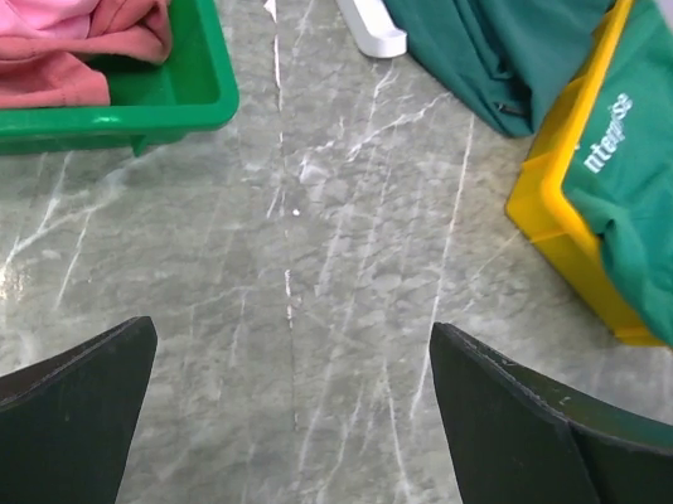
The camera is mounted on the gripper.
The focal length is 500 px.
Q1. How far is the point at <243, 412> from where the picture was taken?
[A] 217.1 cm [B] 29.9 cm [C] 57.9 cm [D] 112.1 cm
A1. B

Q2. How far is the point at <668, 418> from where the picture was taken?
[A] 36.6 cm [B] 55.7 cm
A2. B

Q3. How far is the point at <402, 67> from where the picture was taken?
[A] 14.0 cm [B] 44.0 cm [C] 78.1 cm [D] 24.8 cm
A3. B

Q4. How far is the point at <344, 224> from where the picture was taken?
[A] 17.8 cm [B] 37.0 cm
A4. B

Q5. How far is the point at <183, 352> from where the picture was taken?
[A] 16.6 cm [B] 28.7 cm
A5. B

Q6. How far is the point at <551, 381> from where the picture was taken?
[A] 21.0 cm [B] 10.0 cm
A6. B

